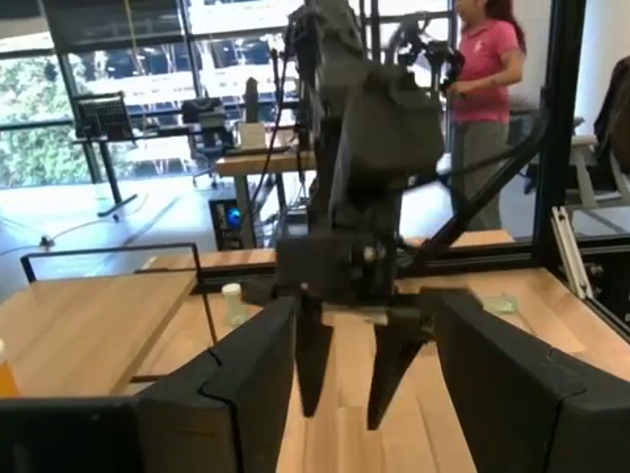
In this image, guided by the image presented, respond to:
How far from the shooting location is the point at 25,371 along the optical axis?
0.334 m

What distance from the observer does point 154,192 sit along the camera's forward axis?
166.12 inches

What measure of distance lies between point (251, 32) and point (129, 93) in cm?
124.9

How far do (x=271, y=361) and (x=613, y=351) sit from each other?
0.578 meters

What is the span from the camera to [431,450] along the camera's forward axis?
402 millimetres

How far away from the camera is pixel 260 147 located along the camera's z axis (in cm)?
214.7

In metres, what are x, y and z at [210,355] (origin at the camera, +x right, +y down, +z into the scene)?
(-0.018, 0.020, 0.073)

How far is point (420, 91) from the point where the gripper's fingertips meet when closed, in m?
0.201

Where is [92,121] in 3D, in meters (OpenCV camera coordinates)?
(-1.969, -1.016, 3.795)

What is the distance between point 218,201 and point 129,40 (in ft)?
6.969

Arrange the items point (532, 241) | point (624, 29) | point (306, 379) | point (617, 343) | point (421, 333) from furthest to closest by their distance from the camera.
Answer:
point (624, 29)
point (532, 241)
point (617, 343)
point (306, 379)
point (421, 333)

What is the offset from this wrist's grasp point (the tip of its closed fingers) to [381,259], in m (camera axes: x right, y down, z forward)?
(0.033, -0.004, 0.180)

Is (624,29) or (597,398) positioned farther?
(624,29)

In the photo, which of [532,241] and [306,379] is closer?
[306,379]

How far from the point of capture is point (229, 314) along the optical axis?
64.7cm

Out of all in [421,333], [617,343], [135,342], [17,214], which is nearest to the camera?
[421,333]

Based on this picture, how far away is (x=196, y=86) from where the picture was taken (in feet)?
12.583

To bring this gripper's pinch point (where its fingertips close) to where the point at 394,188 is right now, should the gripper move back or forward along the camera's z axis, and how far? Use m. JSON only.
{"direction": "forward", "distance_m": 0.165}

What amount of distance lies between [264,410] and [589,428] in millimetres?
50

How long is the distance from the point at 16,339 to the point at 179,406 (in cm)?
42.7

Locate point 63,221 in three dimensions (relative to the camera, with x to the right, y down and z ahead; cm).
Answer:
(-231.1, -13.8, 393.9)

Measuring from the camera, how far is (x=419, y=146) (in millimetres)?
252

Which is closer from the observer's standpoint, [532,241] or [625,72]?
[532,241]

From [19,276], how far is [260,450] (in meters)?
3.545

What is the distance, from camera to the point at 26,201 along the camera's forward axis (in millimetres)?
4481

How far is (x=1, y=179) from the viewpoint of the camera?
14.111ft

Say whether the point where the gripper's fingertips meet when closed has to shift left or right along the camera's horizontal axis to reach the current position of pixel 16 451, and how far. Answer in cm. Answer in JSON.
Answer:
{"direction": "left", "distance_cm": 3.9}
